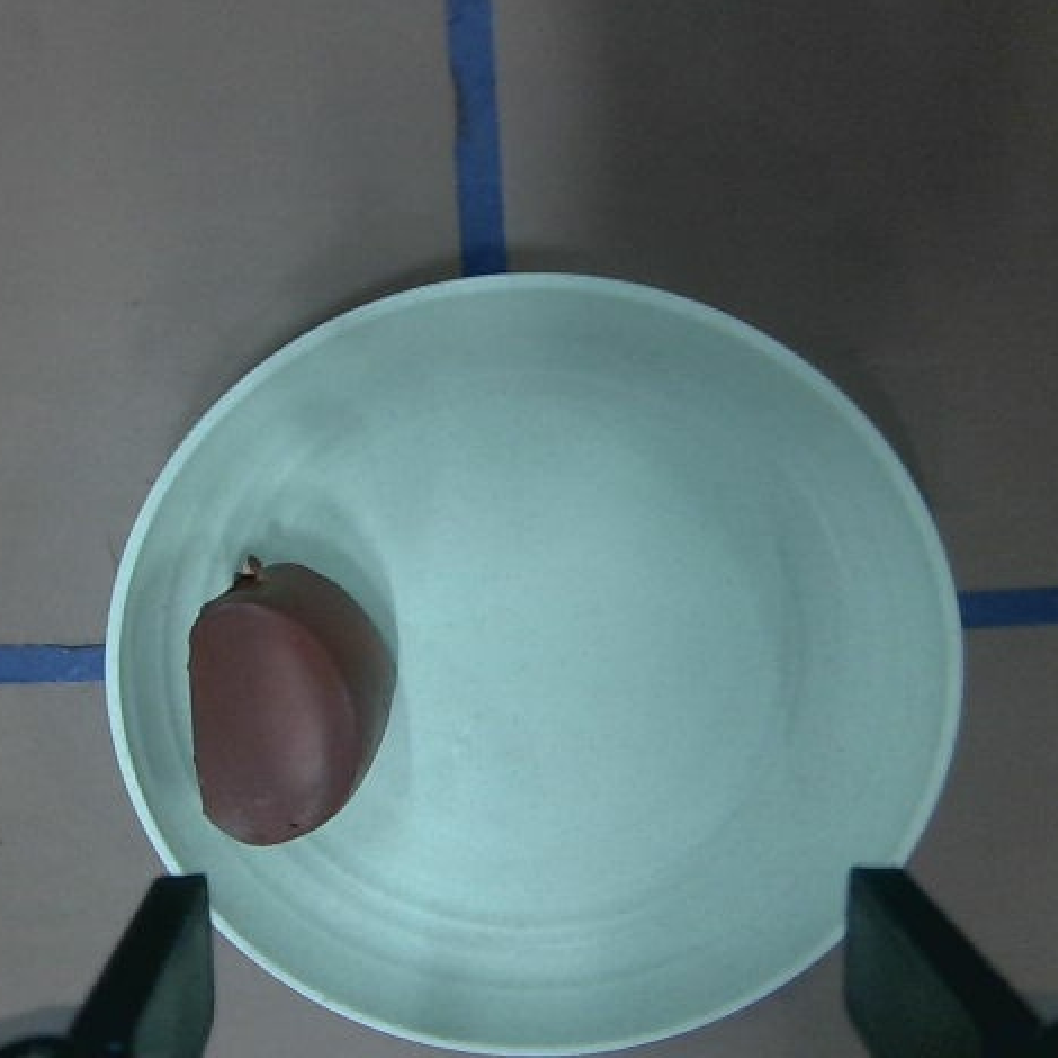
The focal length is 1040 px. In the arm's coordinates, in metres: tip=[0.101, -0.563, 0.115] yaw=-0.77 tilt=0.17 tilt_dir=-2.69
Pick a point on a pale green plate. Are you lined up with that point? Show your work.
Pale green plate: at (651, 575)
Going straight down, the gripper lands at: (514, 637)
Error right in the picture ≈ 0.034 m
Error up in the picture ≈ 0.016 m
Picture right, in the arm's axes = (cos(yaw), sin(yaw)) = (cos(-0.77), sin(-0.77)) = (0.718, -0.696)
Picture up, in the arm's axes = (-sin(yaw), cos(yaw)) = (0.696, 0.718)
Move = error right · picture right + error up · picture up = 0.034 · (0.718, -0.696) + 0.016 · (0.696, 0.718) = (0.036, -0.012) m
New position = tip + move = (0.101, -0.563) + (0.036, -0.012) = (0.137, -0.575) m
Distance to move = √(0.036² + (-0.012)²) = 0.038 m
Lined up (within 0.02 m)? 0.038 ≥ 0.02, so no
